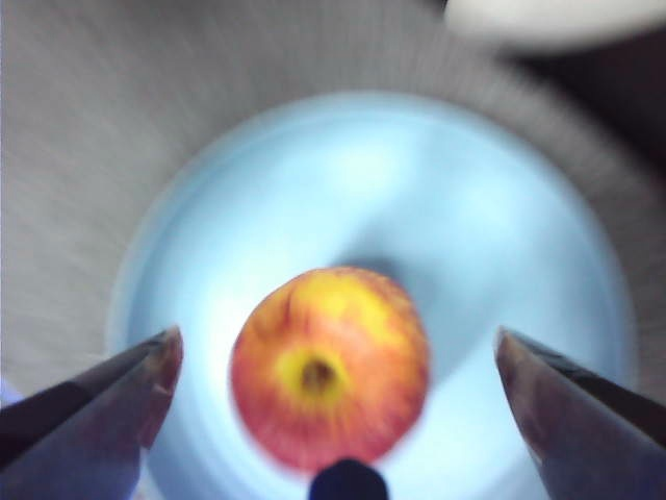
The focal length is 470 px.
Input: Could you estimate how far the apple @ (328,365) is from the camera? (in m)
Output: The depth is 0.136m.
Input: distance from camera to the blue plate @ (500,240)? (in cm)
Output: That's 20.1cm.
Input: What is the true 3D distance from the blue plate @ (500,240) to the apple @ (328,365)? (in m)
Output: Around 0.104m.
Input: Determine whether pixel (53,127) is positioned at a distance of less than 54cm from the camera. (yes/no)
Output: yes
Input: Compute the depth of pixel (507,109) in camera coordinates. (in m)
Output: Depth: 0.206m.
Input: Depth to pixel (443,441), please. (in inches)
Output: About 8.1in.
